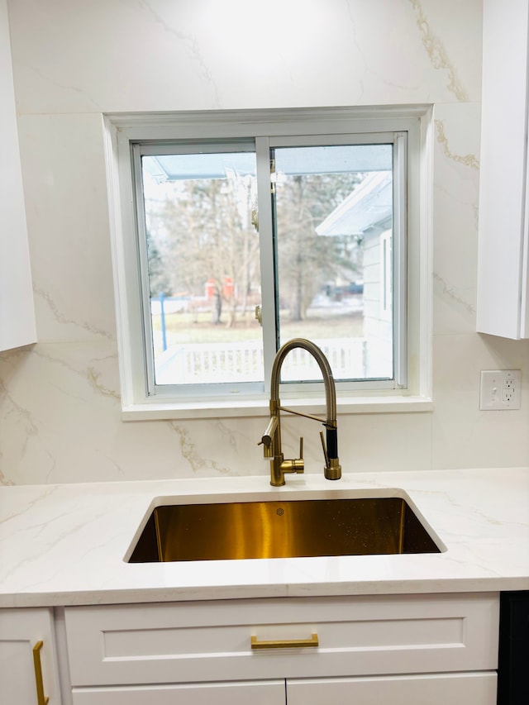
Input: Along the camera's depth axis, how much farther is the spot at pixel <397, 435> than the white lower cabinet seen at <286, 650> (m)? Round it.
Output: 0.4 meters
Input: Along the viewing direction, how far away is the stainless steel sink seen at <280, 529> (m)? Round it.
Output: 1.6 meters
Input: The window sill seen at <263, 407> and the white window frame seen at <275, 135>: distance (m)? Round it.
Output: 0.8 meters
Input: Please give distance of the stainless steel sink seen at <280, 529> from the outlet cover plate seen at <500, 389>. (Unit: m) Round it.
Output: 0.7 meters
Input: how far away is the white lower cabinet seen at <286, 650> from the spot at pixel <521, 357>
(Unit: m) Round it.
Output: 1.0 meters
